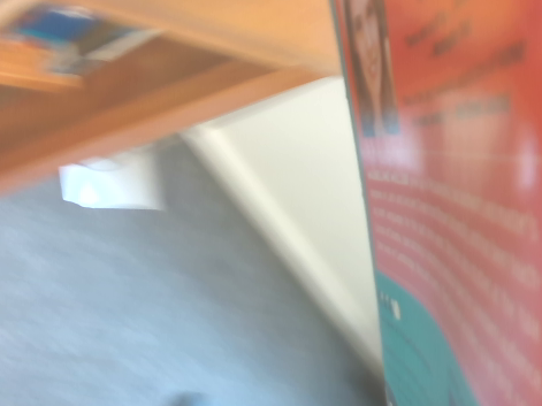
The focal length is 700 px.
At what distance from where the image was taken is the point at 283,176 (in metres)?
1.527

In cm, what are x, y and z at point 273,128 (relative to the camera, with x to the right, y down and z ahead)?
(0.5, -15.5, 144.4)

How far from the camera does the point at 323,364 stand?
1.695 metres

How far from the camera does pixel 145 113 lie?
48.1 cm

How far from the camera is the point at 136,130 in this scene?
1.637 ft

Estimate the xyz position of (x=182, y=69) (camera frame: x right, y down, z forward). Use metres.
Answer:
(-0.059, -0.090, 0.473)

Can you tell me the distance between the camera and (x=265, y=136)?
1.459 meters

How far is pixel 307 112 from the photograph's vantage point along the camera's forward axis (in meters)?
1.418

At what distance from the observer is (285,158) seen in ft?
4.894

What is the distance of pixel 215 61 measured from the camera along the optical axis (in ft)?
1.508

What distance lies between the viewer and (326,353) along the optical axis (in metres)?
1.712
